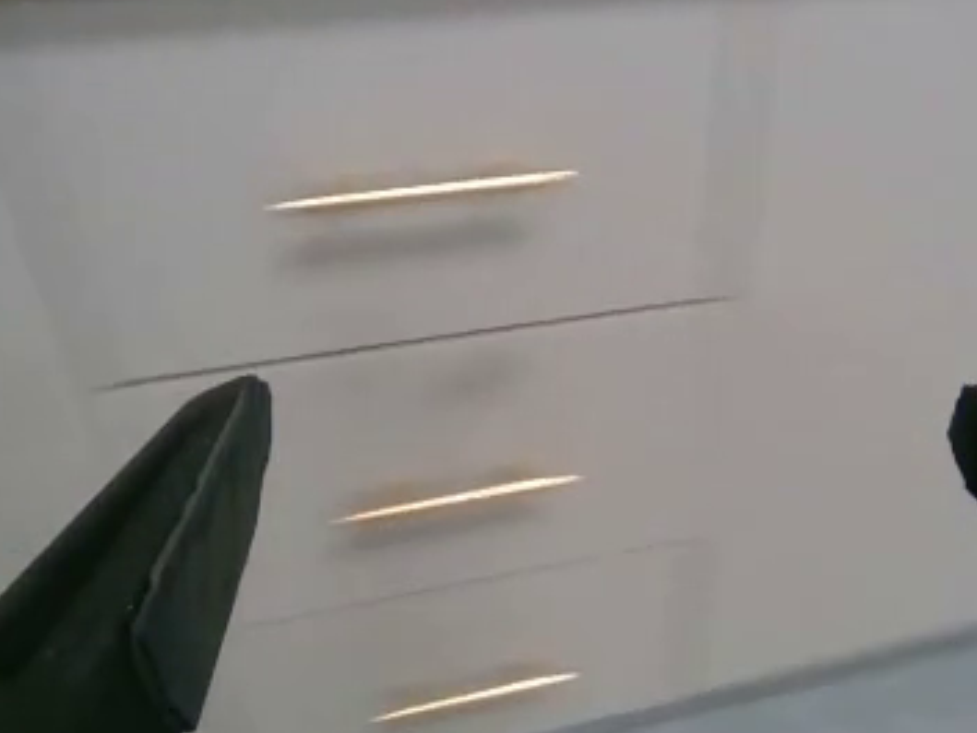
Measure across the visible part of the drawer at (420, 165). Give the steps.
Real size ~ 39.0 cm
Edges: (10, 196), (705, 145)
Size in the image = sqrt((705 - 10)**2 + (196 - 145)**2) = 697 px
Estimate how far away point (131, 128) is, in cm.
45.9
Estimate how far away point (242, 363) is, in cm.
55.8
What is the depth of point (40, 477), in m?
0.559
